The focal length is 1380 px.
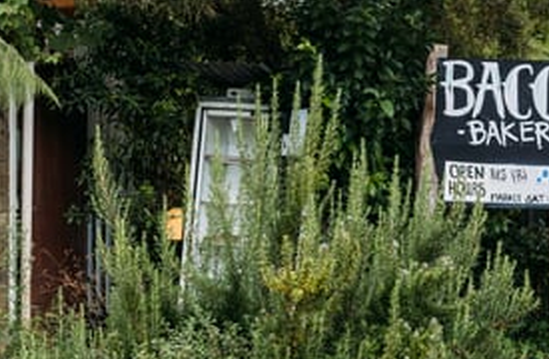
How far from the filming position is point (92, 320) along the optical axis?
27.1 feet

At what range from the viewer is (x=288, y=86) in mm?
10925

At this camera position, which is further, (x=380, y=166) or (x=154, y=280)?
(x=380, y=166)

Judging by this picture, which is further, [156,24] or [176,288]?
[156,24]

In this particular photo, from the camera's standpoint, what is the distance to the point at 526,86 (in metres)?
10.6

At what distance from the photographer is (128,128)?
10921 mm

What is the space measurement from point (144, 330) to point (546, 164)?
527cm

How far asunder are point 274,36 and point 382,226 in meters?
5.01

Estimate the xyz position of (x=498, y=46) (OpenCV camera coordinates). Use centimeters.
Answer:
(206, -122, 1274)

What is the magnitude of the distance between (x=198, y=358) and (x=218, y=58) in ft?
18.6

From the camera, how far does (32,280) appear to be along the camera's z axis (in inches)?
422

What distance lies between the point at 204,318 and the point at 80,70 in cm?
496

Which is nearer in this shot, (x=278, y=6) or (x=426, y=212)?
(x=426, y=212)

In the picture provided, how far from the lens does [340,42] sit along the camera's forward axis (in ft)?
34.8

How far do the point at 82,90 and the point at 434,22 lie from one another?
10.0 feet

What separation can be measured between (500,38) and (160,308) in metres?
7.10

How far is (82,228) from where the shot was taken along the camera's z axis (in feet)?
38.4

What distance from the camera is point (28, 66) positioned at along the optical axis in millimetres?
6951

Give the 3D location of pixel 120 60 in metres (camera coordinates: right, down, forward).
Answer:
(-1.20, -0.93, 10.76)

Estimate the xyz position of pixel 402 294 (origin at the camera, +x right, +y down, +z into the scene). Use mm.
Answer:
(582, 523, 6274)

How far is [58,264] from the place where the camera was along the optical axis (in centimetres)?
1023
